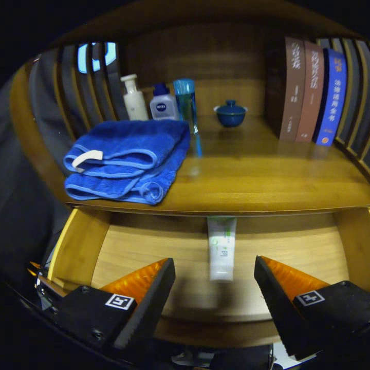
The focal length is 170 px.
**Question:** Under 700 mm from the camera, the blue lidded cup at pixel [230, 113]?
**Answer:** Yes.

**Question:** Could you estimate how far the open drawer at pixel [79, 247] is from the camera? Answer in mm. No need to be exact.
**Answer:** 237

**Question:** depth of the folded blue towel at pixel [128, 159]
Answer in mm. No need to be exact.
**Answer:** 212

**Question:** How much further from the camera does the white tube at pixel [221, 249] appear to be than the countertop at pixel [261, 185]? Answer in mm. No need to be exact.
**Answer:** 40

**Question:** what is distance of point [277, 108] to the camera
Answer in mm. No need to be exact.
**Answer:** 273

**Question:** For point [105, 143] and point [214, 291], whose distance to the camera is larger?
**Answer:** point [105, 143]

